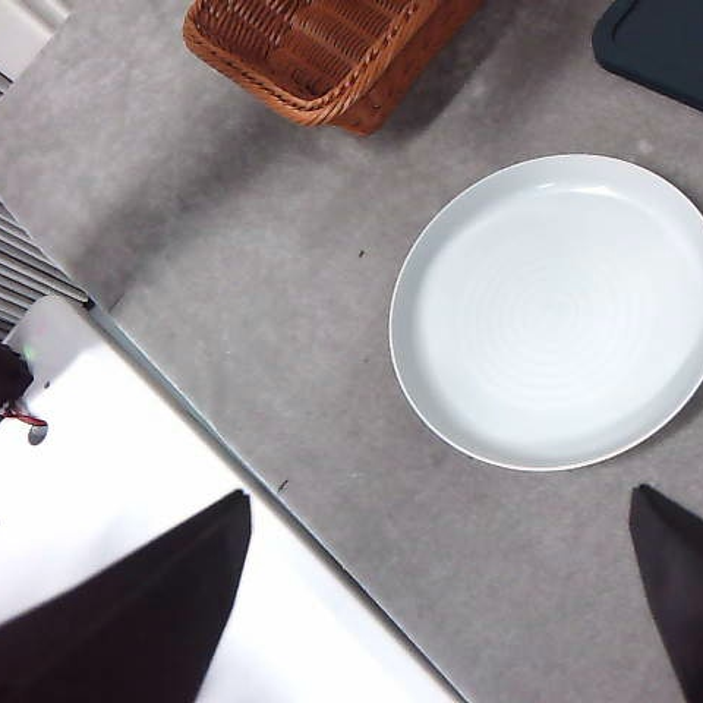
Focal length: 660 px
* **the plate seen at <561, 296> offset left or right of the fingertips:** 3in to the right.
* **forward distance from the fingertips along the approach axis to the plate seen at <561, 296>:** 10in.
